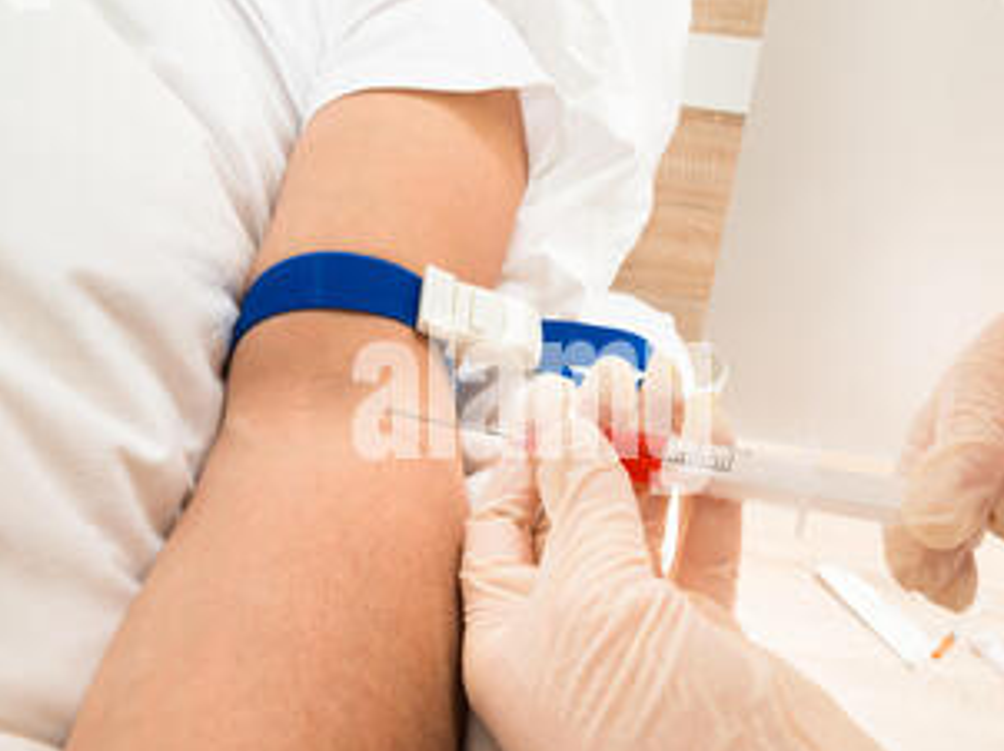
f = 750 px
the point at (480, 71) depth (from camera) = 28 cm
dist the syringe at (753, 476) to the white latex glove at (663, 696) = 9 cm
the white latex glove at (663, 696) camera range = 19 cm
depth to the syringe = 26 cm
